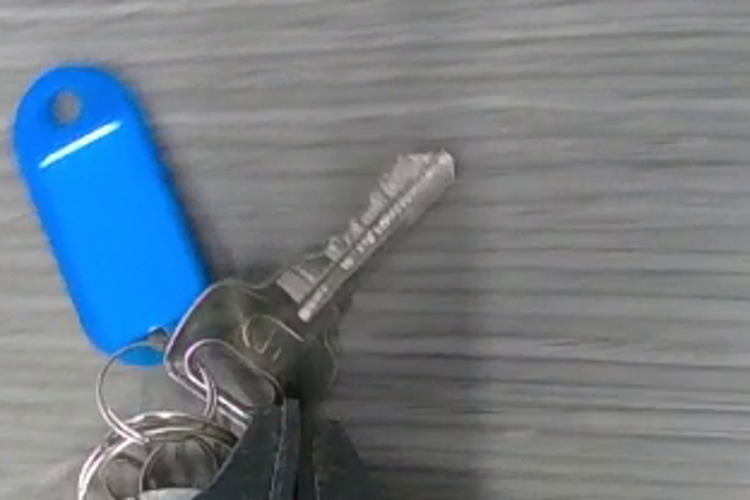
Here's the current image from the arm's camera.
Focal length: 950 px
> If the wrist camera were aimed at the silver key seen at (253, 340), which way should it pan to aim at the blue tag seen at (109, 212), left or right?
left
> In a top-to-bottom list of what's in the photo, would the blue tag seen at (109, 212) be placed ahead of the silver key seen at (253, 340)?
yes
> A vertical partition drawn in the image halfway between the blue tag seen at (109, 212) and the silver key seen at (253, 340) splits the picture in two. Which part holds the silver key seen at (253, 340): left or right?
right
